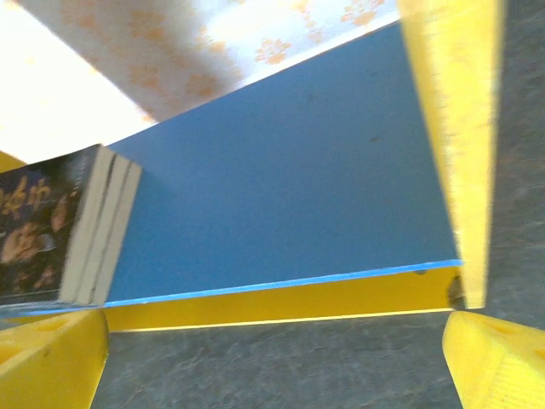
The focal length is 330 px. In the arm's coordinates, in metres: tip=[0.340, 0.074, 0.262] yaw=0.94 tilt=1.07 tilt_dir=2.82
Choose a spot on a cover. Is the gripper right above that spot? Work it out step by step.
Cover: pixel (43, 192)
Where the gripper would land: (420, 374)
Offset right in the picture ~ -0.291 m
Offset up in the picture ~ 0.161 m
Picture right, in the arm's axes = (cos(yaw), sin(yaw)) = (cos(0.94), sin(0.94)) = (0.590, 0.808)
Picture up, in the arm's axes = (-sin(yaw), cos(yaw)) = (-0.808, 0.590)
Move = offset right * picture right + offset up * picture up = -0.291 * (0.590, 0.808) + 0.161 * (-0.808, 0.590) = (-0.302, -0.140) m
Target = tip + move = (0.340, 0.074) + (-0.302, -0.140) = (0.038, -0.066) m
Distance to move = sqrt((-0.302)**2 + (-0.140)**2) = 0.333 m
Lined up (within 0.02 m)? 0.333 >= 0.02, so no
